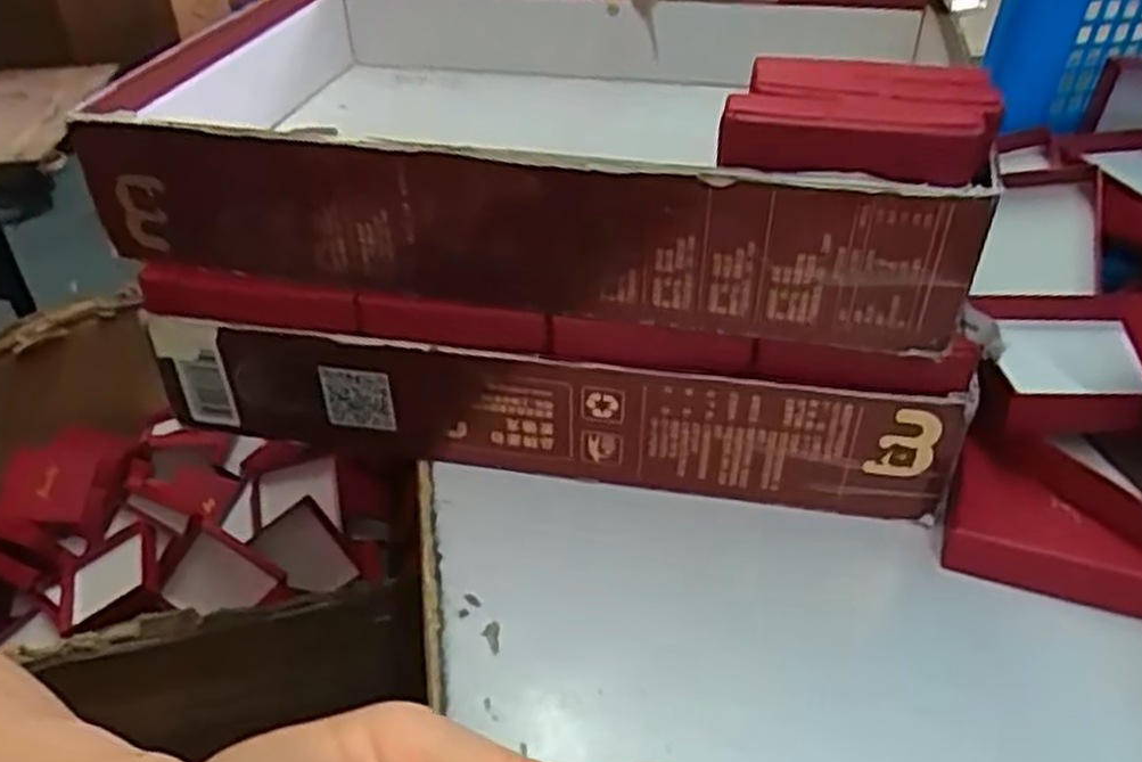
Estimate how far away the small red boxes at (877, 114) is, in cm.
34.7
